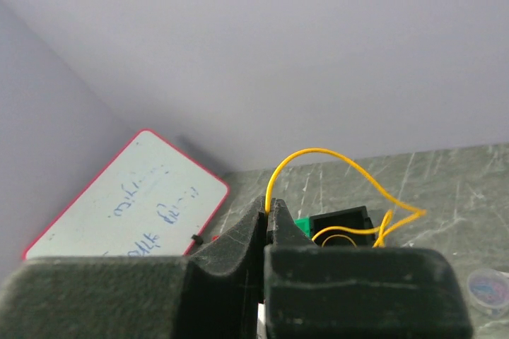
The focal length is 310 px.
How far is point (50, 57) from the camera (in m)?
0.781
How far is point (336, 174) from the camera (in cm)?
81.1
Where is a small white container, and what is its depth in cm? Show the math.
Location: (488, 284)
Opposite edges: (480, 310), (498, 272)
Span in pixels = √((498 - 480)² + (310 - 272)²) = 42 px
Actual span ≈ 6.5 cm
Depth = focal length · actual span / span in pixels = 310 · 6.5 / 42 = 48.0 cm
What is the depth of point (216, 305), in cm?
4.6
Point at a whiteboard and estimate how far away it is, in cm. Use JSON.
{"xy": [148, 203], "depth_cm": 79.7}
